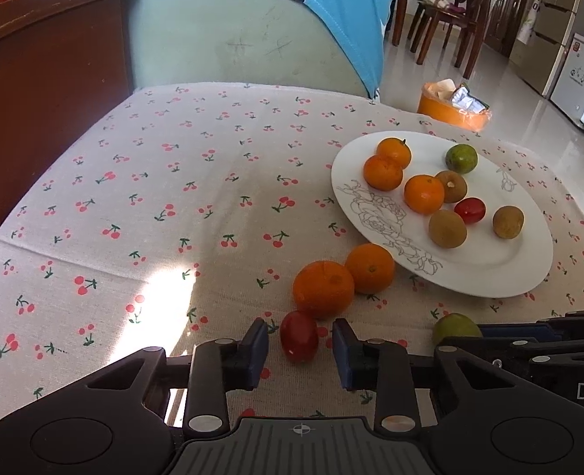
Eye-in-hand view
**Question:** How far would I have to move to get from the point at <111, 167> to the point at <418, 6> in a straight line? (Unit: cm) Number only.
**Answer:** 288.3

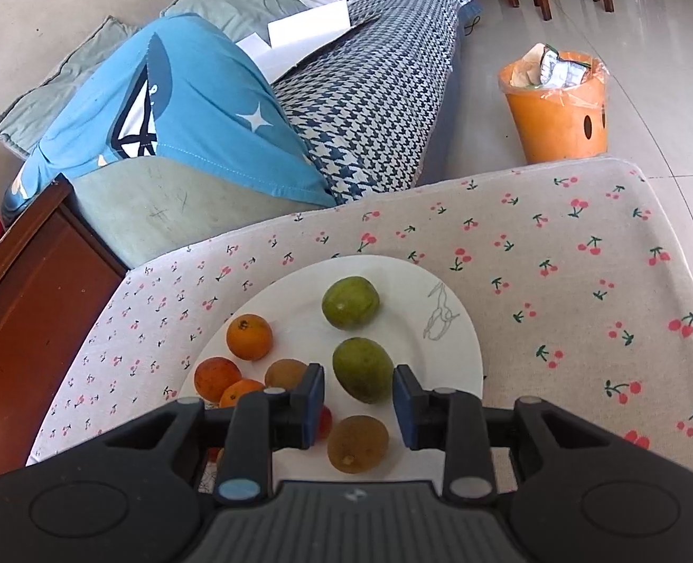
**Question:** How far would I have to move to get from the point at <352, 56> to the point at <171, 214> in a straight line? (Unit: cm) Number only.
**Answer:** 41.0

